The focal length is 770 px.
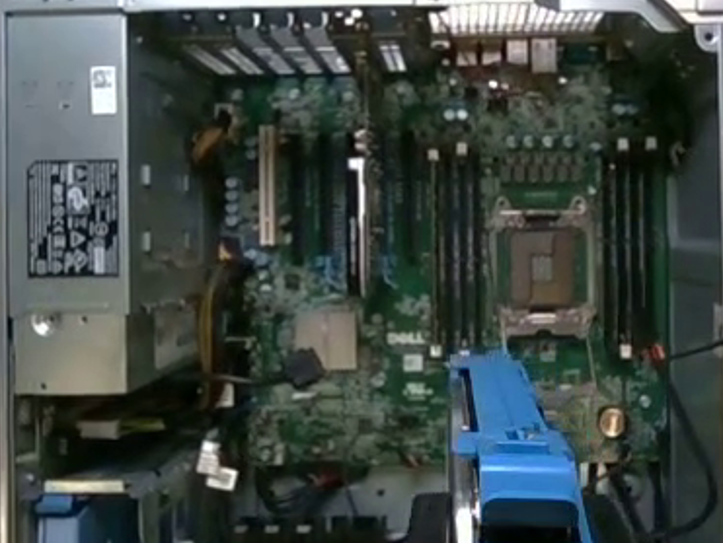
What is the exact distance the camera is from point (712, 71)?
405mm

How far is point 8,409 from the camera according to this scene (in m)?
0.449

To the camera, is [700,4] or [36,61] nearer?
[700,4]

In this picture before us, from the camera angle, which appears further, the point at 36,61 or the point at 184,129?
the point at 184,129

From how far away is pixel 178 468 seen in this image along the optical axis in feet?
1.669

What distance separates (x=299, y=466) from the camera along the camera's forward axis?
581 millimetres

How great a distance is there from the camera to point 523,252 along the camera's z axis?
0.550 metres

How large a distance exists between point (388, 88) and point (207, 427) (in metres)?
0.272

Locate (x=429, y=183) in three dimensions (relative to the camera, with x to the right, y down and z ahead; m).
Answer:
(0.050, -0.064, 0.552)

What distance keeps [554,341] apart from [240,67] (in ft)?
0.976

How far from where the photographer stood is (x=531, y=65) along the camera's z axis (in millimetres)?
518

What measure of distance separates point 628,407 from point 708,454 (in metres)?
0.123

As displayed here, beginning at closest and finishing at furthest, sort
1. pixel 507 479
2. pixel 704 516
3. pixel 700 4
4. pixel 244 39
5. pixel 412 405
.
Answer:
1. pixel 507 479
2. pixel 700 4
3. pixel 704 516
4. pixel 244 39
5. pixel 412 405

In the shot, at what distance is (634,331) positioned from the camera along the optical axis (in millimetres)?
540

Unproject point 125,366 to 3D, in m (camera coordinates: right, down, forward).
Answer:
(-0.127, 0.051, 0.440)

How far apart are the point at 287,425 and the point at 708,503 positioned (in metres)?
0.297

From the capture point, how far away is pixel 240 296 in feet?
1.879

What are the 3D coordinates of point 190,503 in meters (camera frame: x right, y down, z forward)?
(-0.109, 0.149, 0.520)

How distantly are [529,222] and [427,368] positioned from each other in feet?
0.427

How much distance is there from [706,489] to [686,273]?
0.140 meters

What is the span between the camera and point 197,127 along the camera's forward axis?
21.24 inches

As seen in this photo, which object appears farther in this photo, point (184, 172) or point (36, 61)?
point (184, 172)

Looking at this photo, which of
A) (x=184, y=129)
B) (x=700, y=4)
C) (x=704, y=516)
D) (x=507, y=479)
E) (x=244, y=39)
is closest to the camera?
(x=507, y=479)
